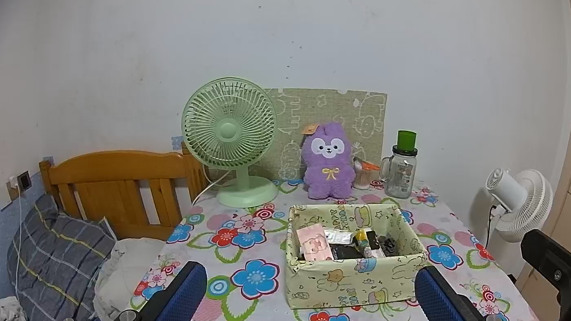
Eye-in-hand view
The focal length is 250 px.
(1) Moving sideways, through which edge could the wooden headboard near (x=106, y=180) leave the frame only after the longer trip: right or left?
Solution: Right
(2) If this photo were printed on clear film and viewed from the back, would the green lid be on the right or left of the green desk fan?
Solution: Left
(3) Which side of the green lid, right or left in the image, would need padding to protect it from a sideways knock against the green desk fan?
Solution: Left
